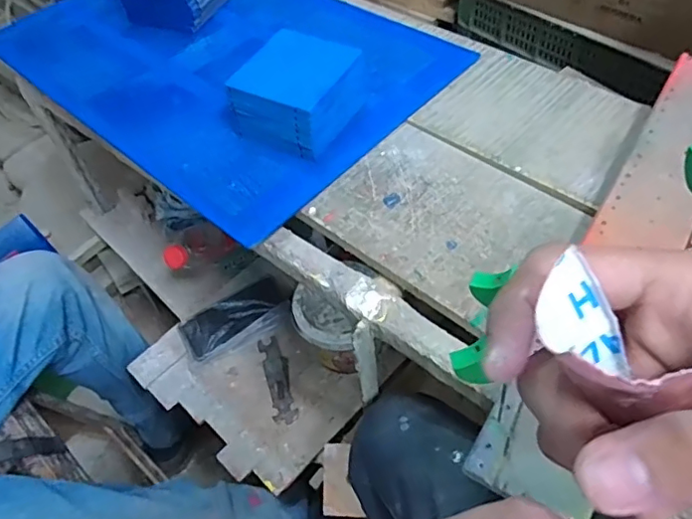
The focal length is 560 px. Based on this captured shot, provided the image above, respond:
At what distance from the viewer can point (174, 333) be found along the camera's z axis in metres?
0.878

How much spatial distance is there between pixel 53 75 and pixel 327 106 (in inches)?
16.65

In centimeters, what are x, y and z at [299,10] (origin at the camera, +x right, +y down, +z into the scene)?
(-6.8, -36.9, 83.3)

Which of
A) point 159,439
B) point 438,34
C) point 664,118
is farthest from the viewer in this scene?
point 159,439

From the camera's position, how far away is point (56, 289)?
2.371ft

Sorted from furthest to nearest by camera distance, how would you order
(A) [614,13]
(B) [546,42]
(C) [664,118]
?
1. (B) [546,42]
2. (A) [614,13]
3. (C) [664,118]

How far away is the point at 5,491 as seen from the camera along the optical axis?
0.543m

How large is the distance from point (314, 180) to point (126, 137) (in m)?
0.242

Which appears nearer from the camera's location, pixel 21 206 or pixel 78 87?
pixel 78 87

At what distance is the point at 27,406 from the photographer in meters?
0.702

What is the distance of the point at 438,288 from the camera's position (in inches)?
20.50

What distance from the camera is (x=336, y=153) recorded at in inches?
24.63

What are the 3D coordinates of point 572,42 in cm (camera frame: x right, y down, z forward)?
(50.9, -48.9, 126.9)

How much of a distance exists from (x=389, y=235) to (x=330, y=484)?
384 millimetres

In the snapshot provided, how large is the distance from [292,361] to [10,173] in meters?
1.170

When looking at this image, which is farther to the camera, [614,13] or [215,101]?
[614,13]

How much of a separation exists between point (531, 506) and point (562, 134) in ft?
1.824

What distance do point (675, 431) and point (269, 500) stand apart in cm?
67.3

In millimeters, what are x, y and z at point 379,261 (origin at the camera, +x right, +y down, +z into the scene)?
(32, 2, 544)

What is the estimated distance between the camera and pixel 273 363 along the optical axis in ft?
2.799

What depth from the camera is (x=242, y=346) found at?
865 millimetres

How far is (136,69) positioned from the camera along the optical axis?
2.510 ft

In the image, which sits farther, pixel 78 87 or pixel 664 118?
pixel 78 87
